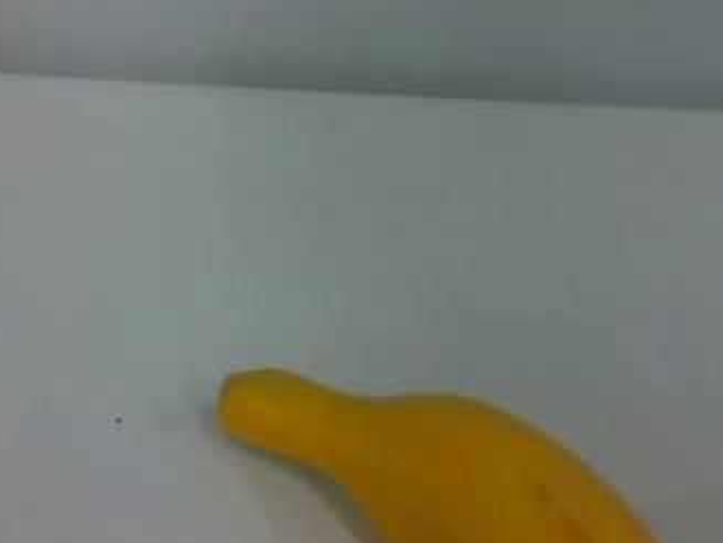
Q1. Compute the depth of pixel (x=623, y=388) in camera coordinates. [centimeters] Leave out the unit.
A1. 31.4

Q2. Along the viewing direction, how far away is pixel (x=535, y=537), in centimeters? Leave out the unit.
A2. 21.8

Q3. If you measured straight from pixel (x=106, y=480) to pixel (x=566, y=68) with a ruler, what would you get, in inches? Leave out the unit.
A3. 9.2

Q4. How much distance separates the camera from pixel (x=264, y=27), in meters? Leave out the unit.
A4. 0.384

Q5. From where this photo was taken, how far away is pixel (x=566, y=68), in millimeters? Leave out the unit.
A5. 428

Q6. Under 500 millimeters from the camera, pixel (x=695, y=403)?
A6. yes

